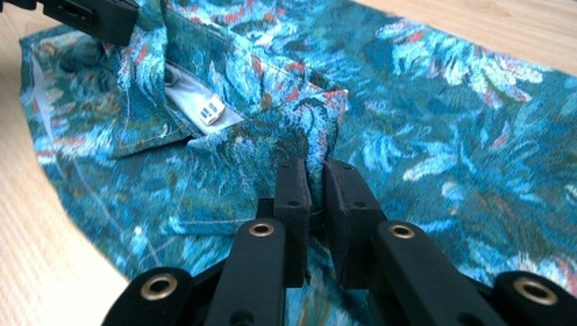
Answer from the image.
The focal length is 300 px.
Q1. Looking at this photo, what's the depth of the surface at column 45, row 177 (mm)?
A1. 157 millimetres.

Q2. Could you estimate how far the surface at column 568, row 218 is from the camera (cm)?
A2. 12.8 centimetres.

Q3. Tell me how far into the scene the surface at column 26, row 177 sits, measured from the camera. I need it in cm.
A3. 15.8 centimetres.

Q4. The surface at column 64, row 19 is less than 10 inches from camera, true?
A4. Yes.

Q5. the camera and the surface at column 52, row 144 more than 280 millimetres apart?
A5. No.

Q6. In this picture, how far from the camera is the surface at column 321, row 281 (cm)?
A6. 9.5 centimetres.

